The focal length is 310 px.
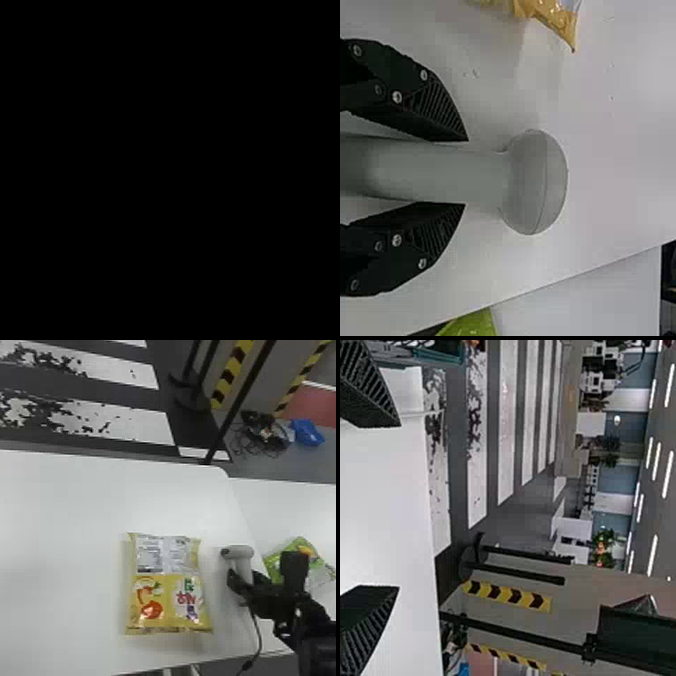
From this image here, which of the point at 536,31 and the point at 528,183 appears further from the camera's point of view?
the point at 536,31

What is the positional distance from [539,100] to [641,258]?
1.039 feet

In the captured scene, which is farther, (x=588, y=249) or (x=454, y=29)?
(x=588, y=249)

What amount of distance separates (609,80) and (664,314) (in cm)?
212.2

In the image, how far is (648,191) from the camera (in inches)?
14.36

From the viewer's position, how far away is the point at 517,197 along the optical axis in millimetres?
196

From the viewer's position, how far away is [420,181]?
0.175m

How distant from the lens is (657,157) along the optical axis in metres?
0.374

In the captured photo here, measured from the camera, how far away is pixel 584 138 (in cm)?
29.3

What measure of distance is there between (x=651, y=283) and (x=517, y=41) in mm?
423

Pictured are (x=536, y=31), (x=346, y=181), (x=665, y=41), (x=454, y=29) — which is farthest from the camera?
(x=665, y=41)

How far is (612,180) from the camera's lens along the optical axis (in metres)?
0.321

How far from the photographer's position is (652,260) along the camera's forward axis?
0.460 metres

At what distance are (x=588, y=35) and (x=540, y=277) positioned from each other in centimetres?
23.6

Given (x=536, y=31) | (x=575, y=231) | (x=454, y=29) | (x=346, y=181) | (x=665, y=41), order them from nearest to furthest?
(x=346, y=181) < (x=454, y=29) < (x=536, y=31) < (x=575, y=231) < (x=665, y=41)

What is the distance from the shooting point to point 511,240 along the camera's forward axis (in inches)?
9.80

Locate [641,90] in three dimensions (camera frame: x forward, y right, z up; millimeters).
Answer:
(348, 162, 95)

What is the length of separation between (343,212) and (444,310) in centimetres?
9.3

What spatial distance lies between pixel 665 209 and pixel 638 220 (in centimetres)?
6.6

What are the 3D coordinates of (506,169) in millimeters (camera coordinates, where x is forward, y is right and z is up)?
(199, -1, -1)

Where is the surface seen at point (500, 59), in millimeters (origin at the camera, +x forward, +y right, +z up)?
(237, -5, 83)

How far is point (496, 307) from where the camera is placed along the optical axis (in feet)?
0.946

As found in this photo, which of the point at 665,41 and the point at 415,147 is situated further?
the point at 665,41
